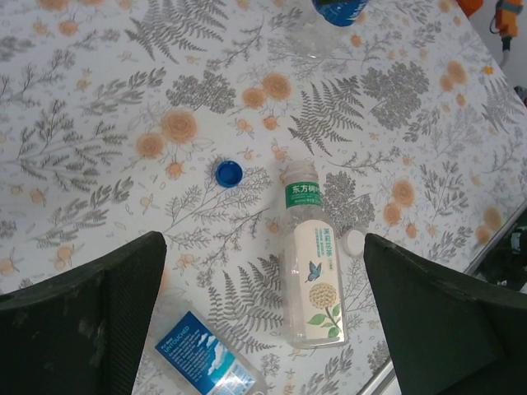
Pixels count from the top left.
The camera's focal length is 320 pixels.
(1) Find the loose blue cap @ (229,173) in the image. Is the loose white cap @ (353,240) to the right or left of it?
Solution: Right.
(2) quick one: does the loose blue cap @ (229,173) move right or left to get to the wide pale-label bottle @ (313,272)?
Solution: Right.
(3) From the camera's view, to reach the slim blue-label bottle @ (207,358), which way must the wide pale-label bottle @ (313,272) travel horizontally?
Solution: Left.
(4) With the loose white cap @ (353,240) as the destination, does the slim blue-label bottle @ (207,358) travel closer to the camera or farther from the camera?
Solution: Farther.
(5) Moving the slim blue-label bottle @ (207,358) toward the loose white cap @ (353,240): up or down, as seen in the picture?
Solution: Up.
